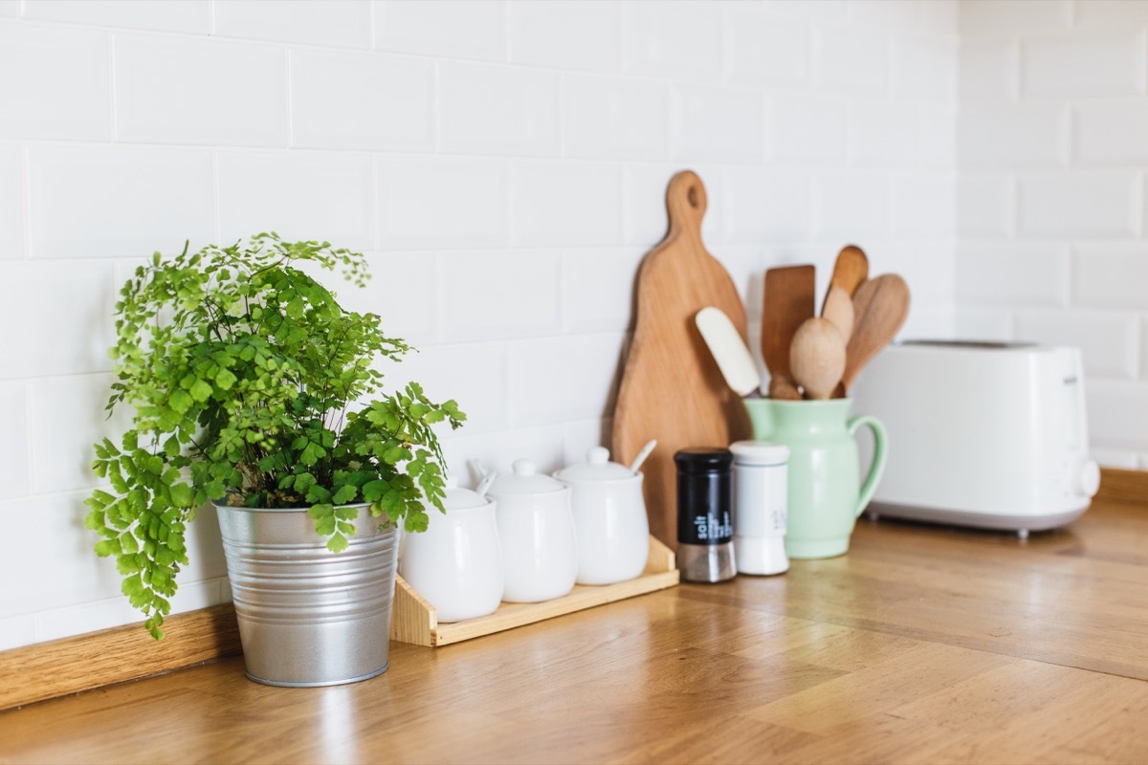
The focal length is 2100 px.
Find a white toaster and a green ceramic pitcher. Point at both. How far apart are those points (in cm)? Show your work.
White toaster: at (980, 432), depth ≈ 211.4 cm
Green ceramic pitcher: at (820, 469), depth ≈ 203.4 cm
Difference in the image plane ≈ 17.4 cm
Depth difference = 211.4 - 203.4 = 8.0 cm
Straight-line distance = √(difference in the image plane² + depth difference²) = √(17.4² + 8.0²) = 19.2 cm
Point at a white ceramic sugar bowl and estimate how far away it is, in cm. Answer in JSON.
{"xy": [607, 518], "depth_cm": 188.4}
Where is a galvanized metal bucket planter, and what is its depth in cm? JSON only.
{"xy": [310, 597], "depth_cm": 163.7}
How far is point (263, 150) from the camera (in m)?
1.74
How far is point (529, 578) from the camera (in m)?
1.83
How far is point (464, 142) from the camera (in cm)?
188.0
